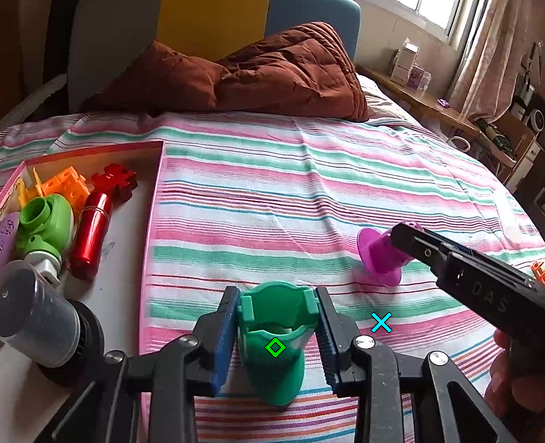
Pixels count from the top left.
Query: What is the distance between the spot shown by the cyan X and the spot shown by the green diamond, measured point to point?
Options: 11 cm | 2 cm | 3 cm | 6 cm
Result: 11 cm
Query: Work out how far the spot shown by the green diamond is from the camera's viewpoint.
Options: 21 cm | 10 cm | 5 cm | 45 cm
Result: 10 cm
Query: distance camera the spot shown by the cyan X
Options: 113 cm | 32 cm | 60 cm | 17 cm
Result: 17 cm
